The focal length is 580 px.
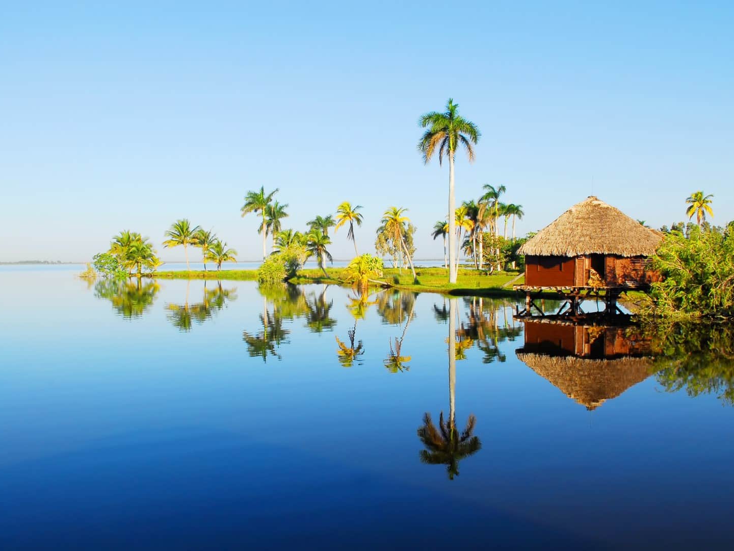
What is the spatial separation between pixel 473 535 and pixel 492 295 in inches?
1564

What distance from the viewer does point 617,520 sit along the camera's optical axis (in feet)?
26.5

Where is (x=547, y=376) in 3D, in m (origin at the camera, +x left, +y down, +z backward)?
(-5.45, 3.05, -17.78)

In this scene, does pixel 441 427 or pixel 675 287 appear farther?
pixel 675 287

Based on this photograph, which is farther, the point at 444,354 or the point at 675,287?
the point at 675,287

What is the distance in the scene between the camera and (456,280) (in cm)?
5771

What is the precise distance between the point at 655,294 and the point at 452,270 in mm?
25016

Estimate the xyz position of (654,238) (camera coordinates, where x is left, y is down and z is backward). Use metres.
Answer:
(-16.99, -2.18, -34.87)

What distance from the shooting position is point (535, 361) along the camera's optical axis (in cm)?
2003

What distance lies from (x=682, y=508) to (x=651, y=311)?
2317cm

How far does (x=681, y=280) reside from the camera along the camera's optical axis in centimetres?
2768

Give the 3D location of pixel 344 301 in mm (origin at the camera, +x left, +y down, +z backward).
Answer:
(1759, 2073, -46009)

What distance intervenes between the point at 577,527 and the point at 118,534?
6.15m

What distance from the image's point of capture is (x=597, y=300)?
116ft

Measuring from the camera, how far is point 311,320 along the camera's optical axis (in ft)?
107

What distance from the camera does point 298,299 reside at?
47511 mm

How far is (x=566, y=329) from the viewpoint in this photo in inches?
1103

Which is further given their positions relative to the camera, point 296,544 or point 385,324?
point 385,324

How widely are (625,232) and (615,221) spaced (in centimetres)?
89

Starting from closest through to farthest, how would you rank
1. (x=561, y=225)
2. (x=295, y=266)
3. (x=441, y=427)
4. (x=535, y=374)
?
(x=441, y=427) < (x=535, y=374) < (x=561, y=225) < (x=295, y=266)

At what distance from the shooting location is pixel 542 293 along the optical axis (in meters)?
42.4

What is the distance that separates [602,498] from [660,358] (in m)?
12.7

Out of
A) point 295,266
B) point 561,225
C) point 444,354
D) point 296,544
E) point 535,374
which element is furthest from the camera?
point 295,266
